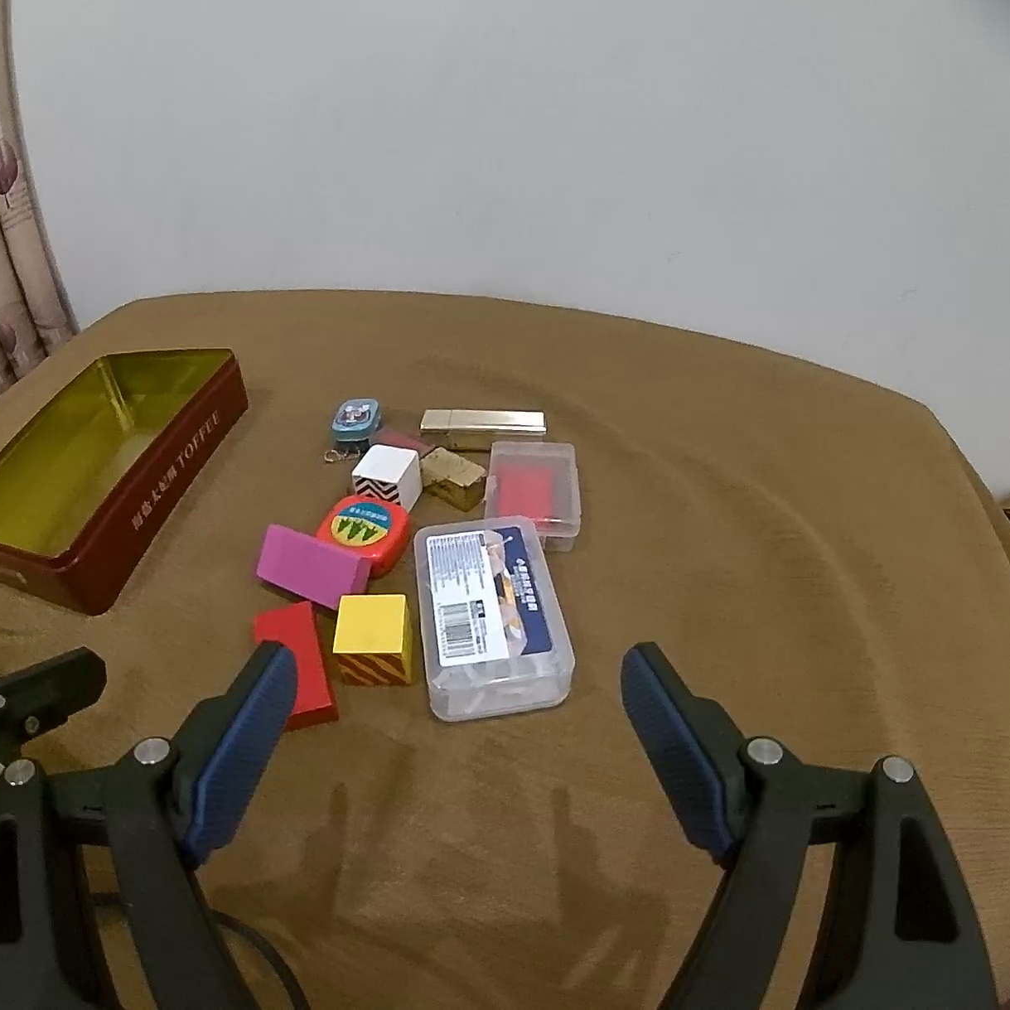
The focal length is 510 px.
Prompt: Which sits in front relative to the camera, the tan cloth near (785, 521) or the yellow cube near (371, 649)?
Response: the yellow cube

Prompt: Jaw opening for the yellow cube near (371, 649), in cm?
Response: 3.1 cm

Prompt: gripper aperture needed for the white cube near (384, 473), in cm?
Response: 3.6 cm

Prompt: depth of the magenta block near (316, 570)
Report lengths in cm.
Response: 22.4 cm

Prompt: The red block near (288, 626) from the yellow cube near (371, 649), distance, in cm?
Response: 4.5 cm

